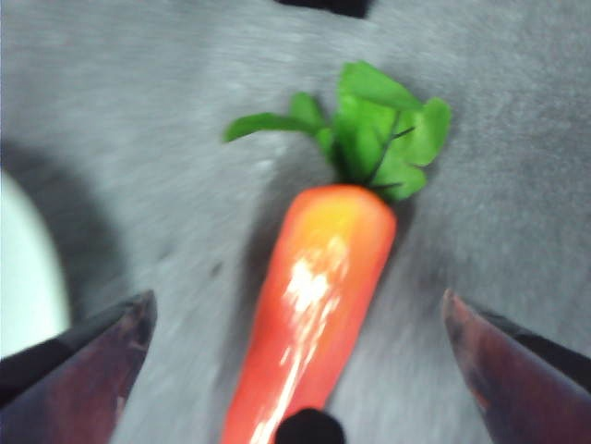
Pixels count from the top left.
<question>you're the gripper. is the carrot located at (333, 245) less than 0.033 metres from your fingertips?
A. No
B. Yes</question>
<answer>B</answer>
